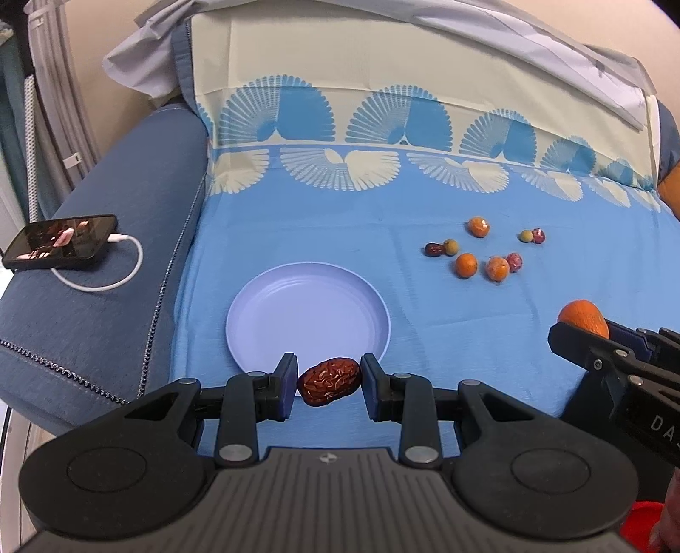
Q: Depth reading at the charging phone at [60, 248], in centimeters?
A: 24.5 cm
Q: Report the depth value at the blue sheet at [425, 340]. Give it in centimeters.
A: 39.2 cm
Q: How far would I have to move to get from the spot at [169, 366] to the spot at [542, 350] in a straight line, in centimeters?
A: 49.9 cm
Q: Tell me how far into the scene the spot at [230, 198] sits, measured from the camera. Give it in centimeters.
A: 59.6 cm
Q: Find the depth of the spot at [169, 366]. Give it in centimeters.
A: 33.2 cm
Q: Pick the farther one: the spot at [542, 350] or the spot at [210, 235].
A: the spot at [210, 235]
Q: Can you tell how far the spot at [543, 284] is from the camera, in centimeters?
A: 45.9 cm
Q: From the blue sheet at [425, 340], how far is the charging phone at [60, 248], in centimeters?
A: 45.4 cm
